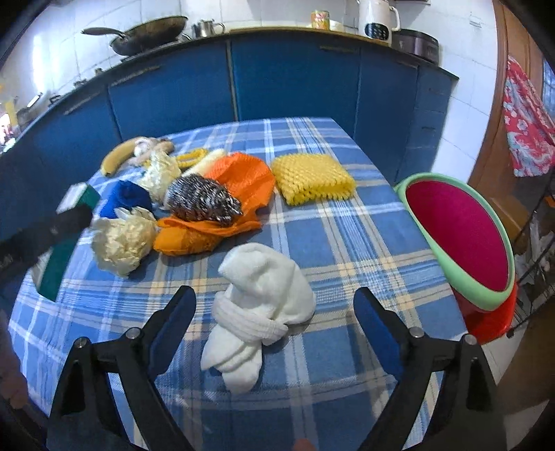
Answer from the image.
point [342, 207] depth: 8.2 inches.
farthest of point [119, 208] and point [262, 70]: Point [262, 70].
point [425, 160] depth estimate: 41.2 inches.
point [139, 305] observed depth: 5.5 inches.
